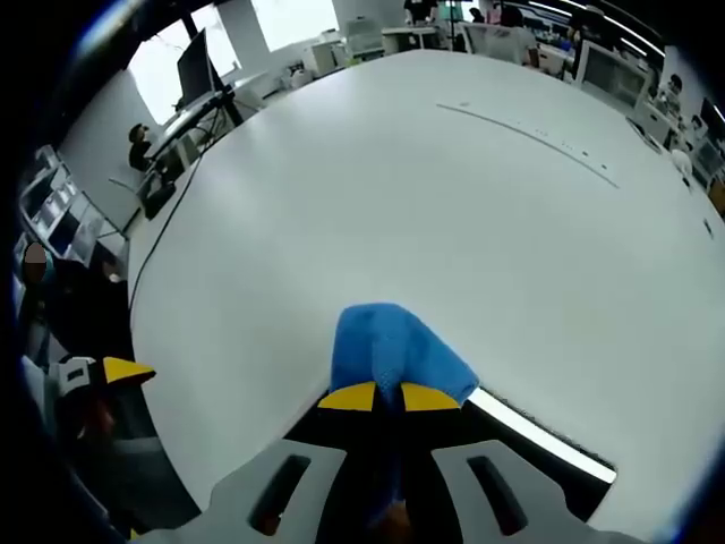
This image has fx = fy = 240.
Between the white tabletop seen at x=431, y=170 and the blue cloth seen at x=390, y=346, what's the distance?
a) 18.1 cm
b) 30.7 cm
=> a
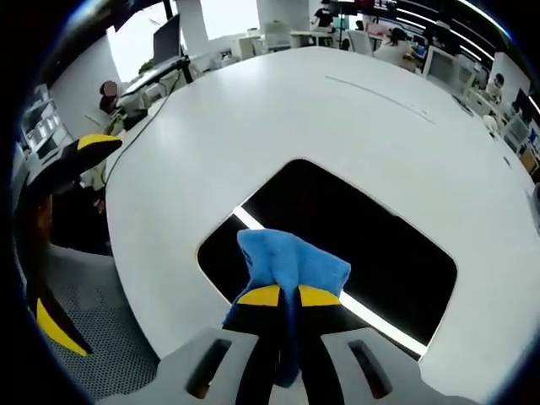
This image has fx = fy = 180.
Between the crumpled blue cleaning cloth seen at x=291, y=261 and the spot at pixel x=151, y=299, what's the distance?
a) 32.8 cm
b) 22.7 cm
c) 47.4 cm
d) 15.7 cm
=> d
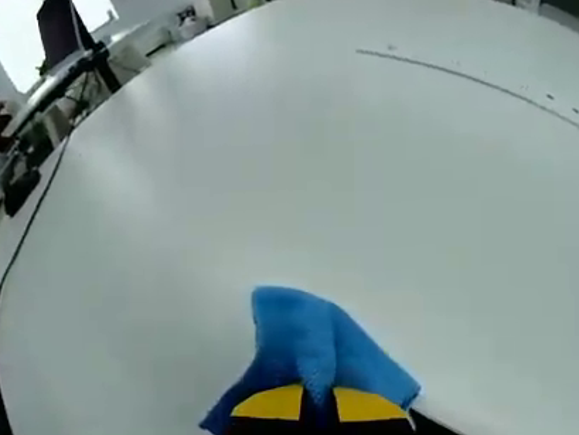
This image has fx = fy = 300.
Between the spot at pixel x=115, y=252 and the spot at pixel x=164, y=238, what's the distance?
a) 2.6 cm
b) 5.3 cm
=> b
